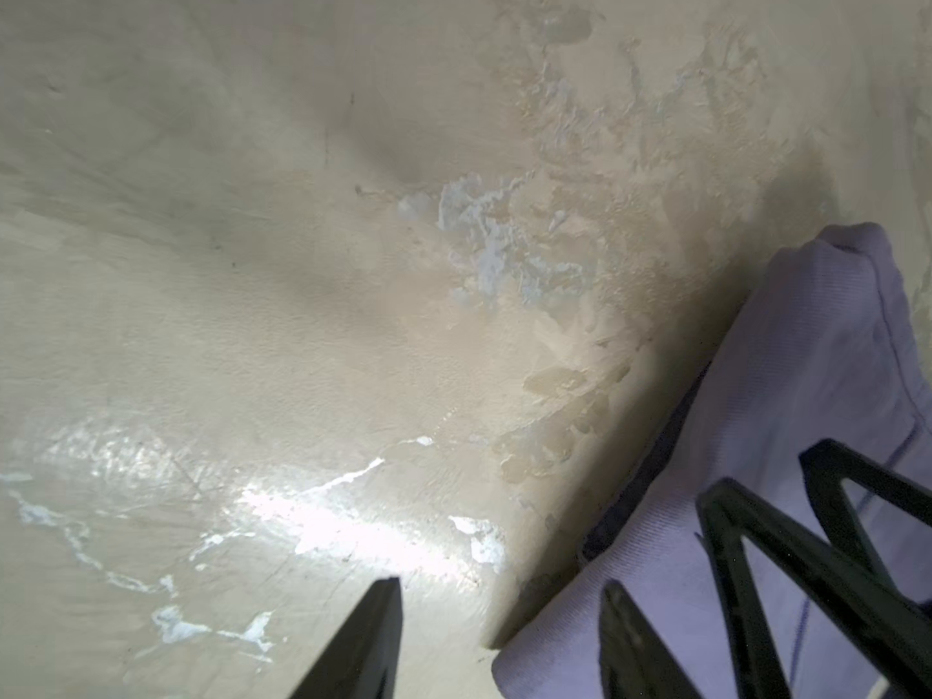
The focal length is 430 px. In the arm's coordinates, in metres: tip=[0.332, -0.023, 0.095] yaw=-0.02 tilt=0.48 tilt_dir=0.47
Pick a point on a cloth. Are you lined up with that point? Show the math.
Cloth: at (811, 375)
Going straight down, the gripper lands at: (419, 455)
Gap right in the picture ≈ 0.155 m
Gap up in the picture ≈ 0.021 m
Picture right, in the arm's axes = (cos(yaw), sin(yaw)) = (cos(-0.02), sin(-0.02)) = (1.000, -0.020)
Picture up, in the arm's axes = (-sin(yaw), cos(yaw)) = (0.020, 1.000)
Move = gap right × picture right + gap up × picture up = 0.155 × (1.000, -0.020) + 0.021 × (0.020, 1.000) = (0.155, 0.018) m
Goal = tip + move = (0.332, -0.023) + (0.155, 0.018) = (0.487, -0.005) m
Length of the move = √(0.155² + 0.018²) = 0.156 m
Lined up (within 0.02 m)? 0.156 ≥ 0.02, so no
